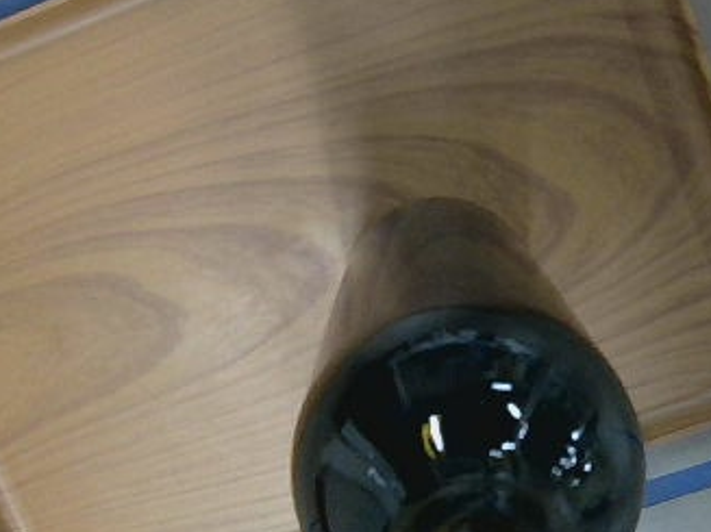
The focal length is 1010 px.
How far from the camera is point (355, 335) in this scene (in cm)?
21.7

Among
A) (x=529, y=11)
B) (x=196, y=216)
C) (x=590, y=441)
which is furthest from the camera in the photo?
(x=196, y=216)

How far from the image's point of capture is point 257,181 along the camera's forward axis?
0.37 m

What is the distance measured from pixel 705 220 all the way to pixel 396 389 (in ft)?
0.65

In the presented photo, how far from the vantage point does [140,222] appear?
0.37 meters

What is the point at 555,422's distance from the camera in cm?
18.9

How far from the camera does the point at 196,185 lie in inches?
14.56

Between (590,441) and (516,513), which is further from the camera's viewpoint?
(590,441)

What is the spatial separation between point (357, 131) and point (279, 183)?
34mm

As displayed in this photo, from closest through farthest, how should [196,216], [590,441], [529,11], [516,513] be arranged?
[516,513] → [590,441] → [529,11] → [196,216]

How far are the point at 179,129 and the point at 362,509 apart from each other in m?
0.21

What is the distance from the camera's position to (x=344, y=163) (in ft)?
1.19

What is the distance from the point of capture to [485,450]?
185mm

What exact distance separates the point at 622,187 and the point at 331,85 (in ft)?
0.36

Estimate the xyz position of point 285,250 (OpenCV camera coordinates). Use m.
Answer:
(-0.025, -0.005, 0.370)

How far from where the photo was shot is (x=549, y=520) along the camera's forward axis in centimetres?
17.2

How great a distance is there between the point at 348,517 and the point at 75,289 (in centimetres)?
21.6

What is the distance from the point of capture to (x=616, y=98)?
1.143 feet

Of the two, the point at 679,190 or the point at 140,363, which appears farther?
the point at 140,363

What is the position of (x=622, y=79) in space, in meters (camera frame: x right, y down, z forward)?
(0.093, -0.065, 0.347)

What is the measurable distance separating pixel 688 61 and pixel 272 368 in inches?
7.29

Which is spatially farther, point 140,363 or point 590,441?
point 140,363

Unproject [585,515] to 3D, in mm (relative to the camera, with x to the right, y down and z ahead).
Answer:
(44, 48, 188)
